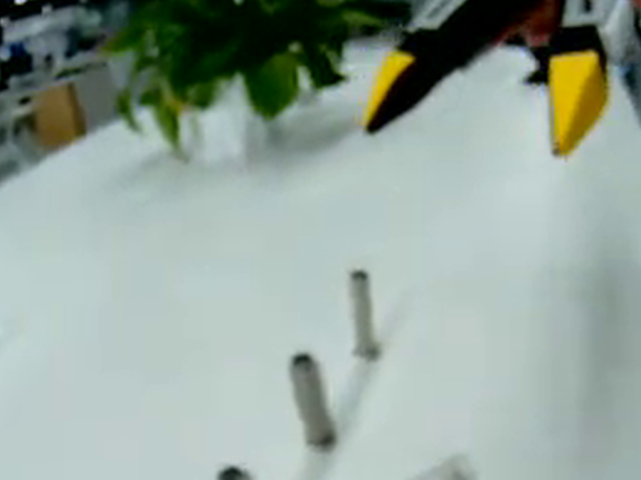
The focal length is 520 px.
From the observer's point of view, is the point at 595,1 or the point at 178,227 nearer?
the point at 595,1

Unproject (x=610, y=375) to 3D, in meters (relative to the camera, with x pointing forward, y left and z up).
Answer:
(0.271, -0.173, -0.077)

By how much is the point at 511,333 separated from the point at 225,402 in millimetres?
188

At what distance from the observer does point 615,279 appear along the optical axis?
1.184 feet

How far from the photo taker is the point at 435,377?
295mm

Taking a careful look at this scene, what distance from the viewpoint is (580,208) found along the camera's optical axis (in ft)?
1.56

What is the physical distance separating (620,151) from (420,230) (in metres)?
0.37

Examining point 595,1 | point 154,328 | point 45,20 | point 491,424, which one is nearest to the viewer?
point 595,1

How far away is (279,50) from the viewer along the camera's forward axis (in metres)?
0.66

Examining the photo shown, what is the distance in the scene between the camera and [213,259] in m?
0.47

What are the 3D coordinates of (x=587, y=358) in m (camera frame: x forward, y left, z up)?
(0.288, -0.165, -0.069)

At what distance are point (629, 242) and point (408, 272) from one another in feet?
0.67

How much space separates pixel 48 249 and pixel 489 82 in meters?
0.90

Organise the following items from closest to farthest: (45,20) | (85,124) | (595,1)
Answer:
(595,1) → (85,124) → (45,20)

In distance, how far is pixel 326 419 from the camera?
0.26m

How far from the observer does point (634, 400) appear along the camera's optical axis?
0.25m

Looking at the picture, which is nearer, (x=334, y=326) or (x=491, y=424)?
(x=491, y=424)

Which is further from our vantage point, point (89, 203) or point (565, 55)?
point (89, 203)

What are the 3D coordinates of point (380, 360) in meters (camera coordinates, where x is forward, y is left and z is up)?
(0.317, -0.037, -0.075)

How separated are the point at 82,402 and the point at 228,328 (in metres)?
0.12

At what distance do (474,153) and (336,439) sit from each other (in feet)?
1.54

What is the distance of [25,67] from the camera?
483.7cm

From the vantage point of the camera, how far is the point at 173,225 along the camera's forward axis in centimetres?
56.5
